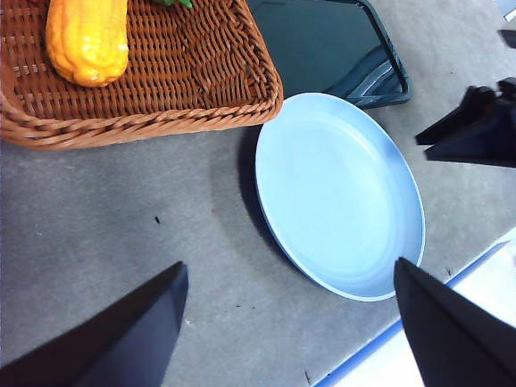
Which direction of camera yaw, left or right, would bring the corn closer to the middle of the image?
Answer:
left
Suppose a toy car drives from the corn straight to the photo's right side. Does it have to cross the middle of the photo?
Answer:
yes
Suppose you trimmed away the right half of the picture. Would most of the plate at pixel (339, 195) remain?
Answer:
no
